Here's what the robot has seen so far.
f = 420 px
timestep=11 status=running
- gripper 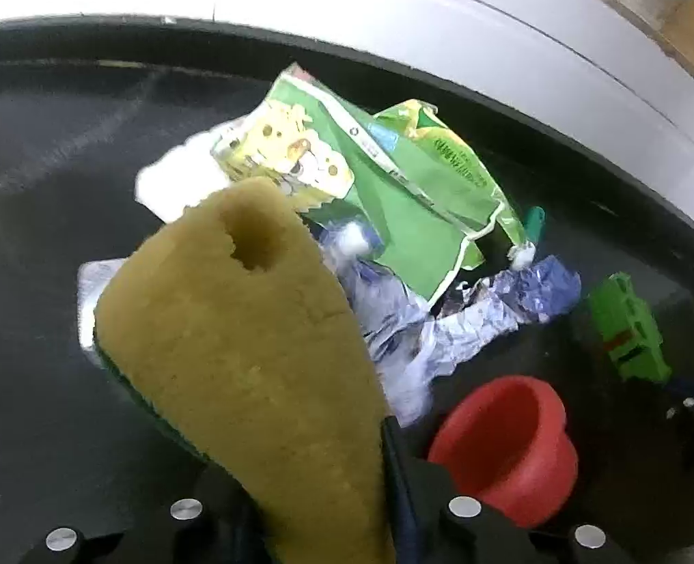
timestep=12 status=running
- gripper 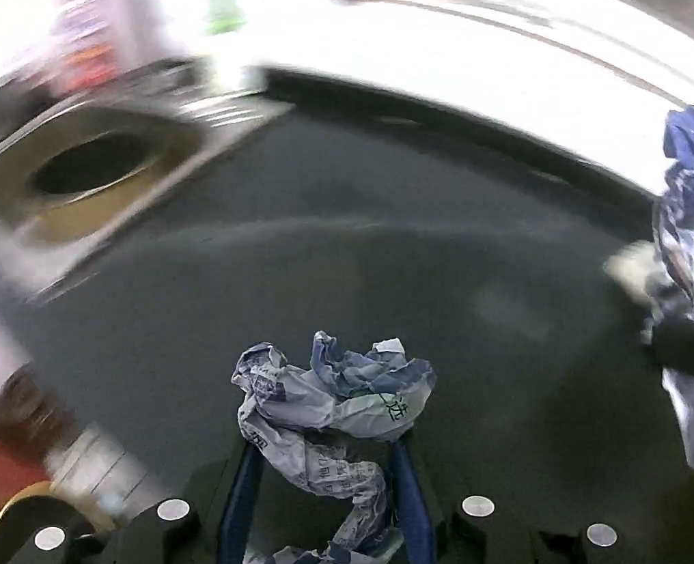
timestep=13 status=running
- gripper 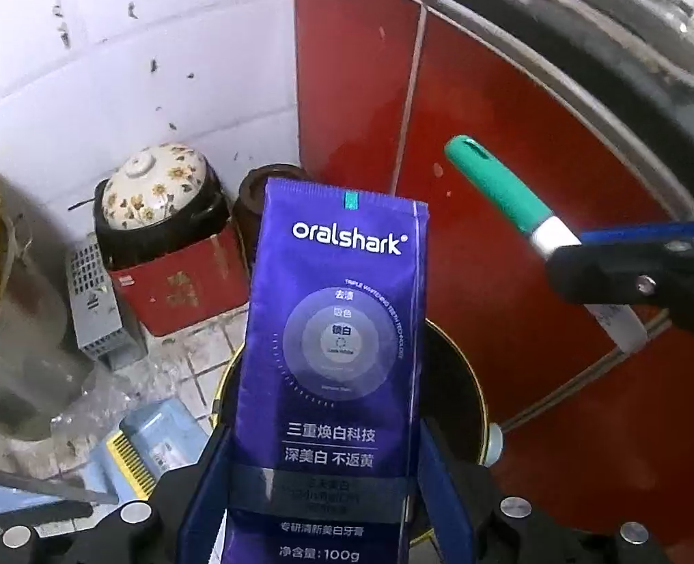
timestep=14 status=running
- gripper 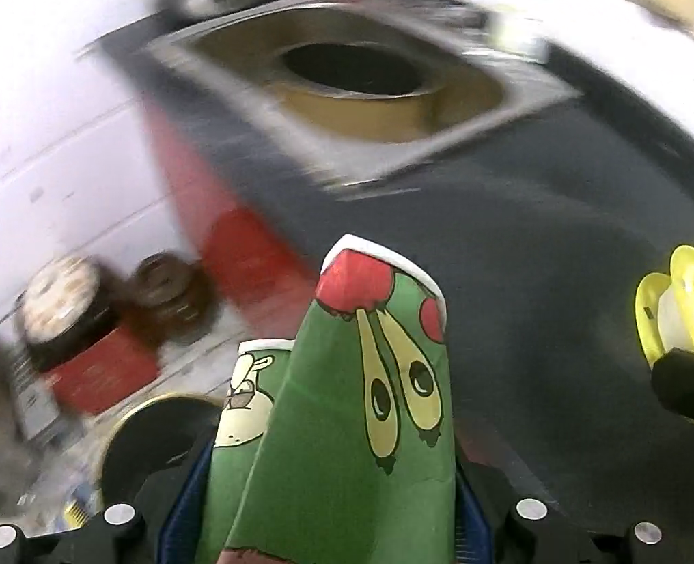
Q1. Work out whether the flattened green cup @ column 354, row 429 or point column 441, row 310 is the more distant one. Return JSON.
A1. {"value": "point column 441, row 310"}

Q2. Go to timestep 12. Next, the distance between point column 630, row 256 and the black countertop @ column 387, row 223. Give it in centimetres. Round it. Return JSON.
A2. {"value_cm": 25}

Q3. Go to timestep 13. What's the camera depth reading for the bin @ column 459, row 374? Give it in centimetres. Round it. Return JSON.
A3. {"value_cm": 38}

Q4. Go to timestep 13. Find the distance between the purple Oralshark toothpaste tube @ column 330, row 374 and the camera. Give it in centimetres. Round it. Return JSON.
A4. {"value_cm": 11}

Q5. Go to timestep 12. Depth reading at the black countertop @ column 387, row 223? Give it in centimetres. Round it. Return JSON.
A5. {"value_cm": 40}

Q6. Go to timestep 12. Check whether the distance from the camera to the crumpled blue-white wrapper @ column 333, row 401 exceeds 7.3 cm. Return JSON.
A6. {"value": true}

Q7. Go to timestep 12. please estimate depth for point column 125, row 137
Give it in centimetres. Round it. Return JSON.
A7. {"value_cm": 61}

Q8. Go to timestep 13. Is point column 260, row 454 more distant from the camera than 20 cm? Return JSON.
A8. {"value": false}

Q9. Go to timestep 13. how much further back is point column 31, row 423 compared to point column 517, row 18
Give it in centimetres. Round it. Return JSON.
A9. {"value_cm": 43}

